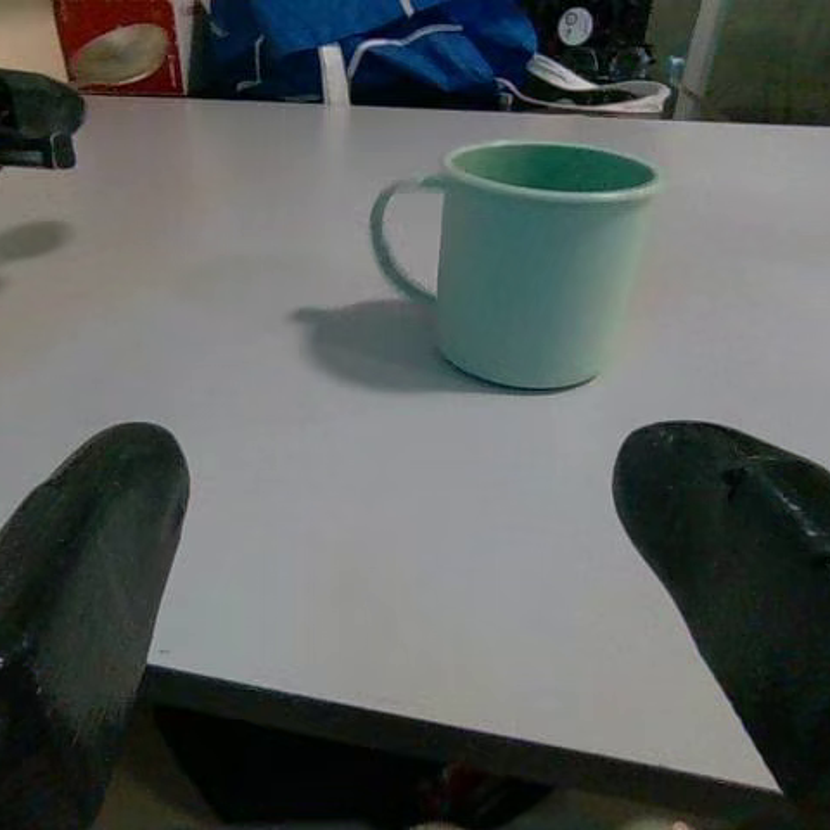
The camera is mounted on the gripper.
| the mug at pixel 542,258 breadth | 7.7 centimetres |
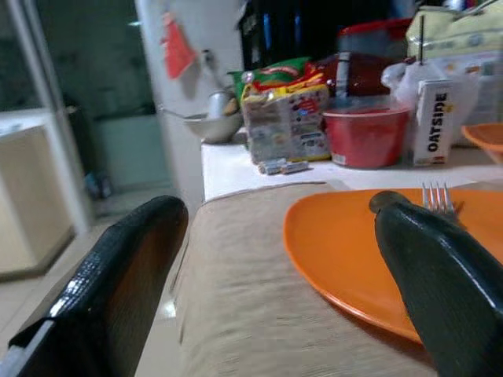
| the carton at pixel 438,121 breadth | 4.8 centimetres |
